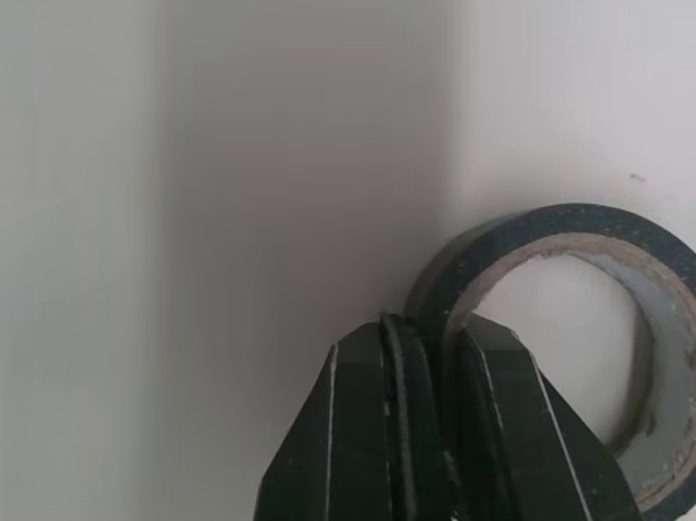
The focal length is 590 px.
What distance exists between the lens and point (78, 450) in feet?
0.326

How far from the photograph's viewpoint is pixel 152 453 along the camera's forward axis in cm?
9.8

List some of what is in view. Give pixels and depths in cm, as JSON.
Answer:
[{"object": "tape roll", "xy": [579, 224], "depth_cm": 9.2}]

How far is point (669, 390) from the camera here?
0.094 metres

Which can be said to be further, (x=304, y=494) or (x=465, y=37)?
(x=465, y=37)

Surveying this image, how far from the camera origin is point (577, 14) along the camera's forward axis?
0.093m

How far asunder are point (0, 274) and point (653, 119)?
11.0 cm

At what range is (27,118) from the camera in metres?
0.096

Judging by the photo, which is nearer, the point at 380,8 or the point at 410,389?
the point at 410,389

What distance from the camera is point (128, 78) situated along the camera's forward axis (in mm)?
94

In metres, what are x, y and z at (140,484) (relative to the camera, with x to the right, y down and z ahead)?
(-0.034, 0.037, 0.099)

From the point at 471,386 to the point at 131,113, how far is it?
0.067m

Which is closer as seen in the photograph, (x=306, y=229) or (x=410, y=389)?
(x=410, y=389)

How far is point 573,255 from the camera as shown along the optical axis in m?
0.095

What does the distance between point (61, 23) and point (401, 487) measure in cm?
8.5

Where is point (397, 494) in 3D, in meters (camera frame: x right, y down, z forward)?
(0.005, 0.024, 0.060)

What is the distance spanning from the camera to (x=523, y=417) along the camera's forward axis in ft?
0.221
